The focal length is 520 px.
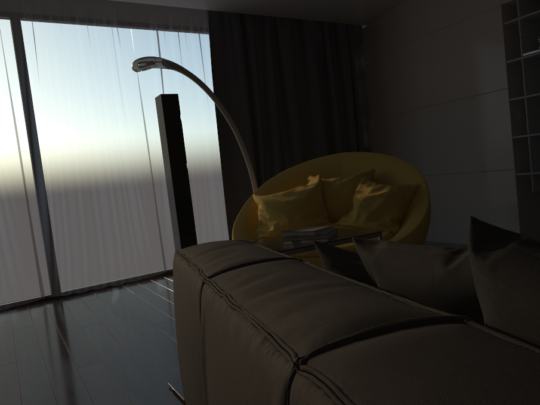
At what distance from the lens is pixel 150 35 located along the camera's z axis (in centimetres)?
534

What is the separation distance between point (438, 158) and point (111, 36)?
11.0ft

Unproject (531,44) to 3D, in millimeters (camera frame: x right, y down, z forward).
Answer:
(2172, -1320, 4169)

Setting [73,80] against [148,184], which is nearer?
[73,80]

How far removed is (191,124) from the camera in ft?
18.2

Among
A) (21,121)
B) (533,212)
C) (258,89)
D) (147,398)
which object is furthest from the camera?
(258,89)

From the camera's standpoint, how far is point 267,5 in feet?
16.7

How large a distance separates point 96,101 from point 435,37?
3.25 m

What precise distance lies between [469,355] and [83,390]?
2.35 m

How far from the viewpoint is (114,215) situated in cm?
510

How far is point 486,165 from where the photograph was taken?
460 centimetres

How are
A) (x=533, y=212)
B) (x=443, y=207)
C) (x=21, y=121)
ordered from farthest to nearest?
(x=443, y=207) → (x=21, y=121) → (x=533, y=212)

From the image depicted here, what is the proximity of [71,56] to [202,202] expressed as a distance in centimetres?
180

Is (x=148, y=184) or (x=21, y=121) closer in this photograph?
(x=21, y=121)

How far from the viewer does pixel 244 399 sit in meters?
0.86

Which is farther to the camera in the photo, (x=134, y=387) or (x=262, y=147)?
(x=262, y=147)

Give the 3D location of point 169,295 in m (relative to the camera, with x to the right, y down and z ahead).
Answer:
(-0.81, 0.76, 4.39)

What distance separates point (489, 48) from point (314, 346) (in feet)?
14.5

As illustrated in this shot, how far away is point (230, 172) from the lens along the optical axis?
5364 millimetres

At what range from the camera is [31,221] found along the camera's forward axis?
476cm

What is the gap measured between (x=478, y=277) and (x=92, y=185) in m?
4.74

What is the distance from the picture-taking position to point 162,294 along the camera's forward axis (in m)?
4.45

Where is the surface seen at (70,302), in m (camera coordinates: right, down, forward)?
(-1.67, 0.84, 4.63)
